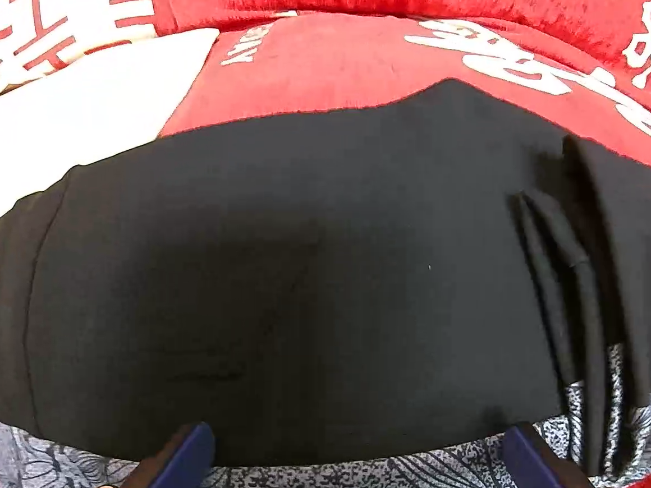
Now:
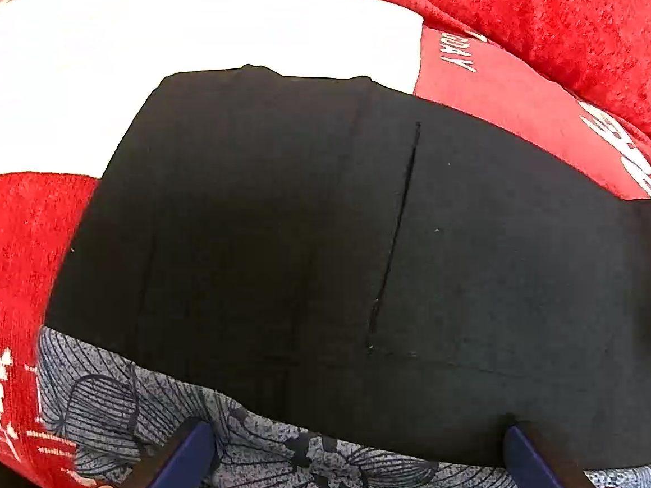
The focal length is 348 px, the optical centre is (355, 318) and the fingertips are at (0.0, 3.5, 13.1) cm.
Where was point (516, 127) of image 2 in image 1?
[261, 104]
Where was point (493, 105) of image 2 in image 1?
[248, 92]
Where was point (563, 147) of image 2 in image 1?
[328, 93]
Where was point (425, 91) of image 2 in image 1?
[170, 125]
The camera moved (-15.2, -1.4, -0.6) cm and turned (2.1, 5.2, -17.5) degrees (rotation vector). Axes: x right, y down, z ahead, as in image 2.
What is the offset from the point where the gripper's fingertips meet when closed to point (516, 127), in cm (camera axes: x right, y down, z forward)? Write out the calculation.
Same point in image 1: (261, 104)
Lens distortion: too large to triangulate
Depth ≈ 20.4 cm
Right of the camera ≈ 11.7 cm
Down from the camera ≈ -13.9 cm
From the fingertips = (right, down, depth) - fingertips = (11.7, -13.9, 20.4) - (0.0, 3.5, 13.1) = (11.7, -17.4, 7.3) cm
Between the fingers? no
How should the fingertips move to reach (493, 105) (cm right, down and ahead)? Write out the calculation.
Same point in image 1: (248, 92)
Lens distortion: too large to triangulate
Depth ≈ 21.3 cm
Right of the camera ≈ 10.6 cm
Down from the camera ≈ -16.3 cm
From the fingertips = (right, down, depth) - fingertips = (10.6, -16.3, 21.3) - (0.0, 3.5, 13.1) = (10.6, -19.8, 8.2) cm
Between the fingers? no
